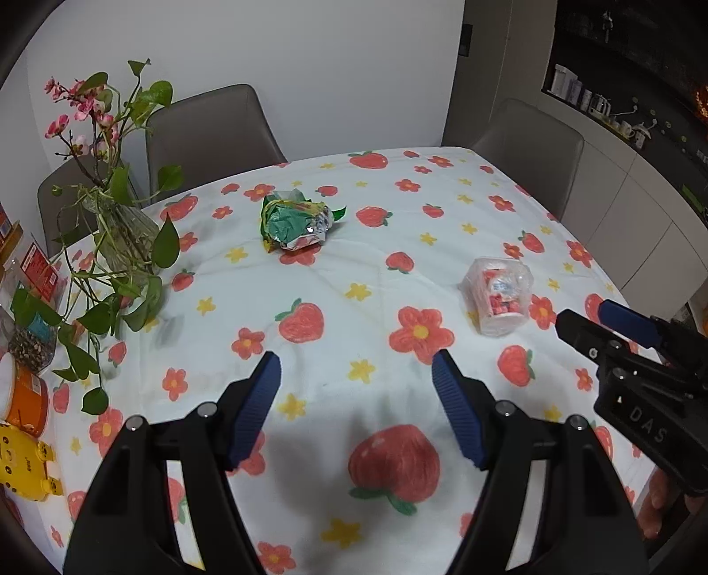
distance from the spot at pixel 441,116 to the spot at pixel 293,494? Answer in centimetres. 137 cm
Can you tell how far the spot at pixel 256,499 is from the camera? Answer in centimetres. 16 cm
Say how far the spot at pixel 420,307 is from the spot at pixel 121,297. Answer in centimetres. 39 cm
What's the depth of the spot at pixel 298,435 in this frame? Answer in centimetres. 20 cm
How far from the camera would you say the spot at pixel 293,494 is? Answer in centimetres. 17 cm
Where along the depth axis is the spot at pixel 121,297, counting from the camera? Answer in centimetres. 27 cm
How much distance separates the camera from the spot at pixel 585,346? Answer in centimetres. 10 cm
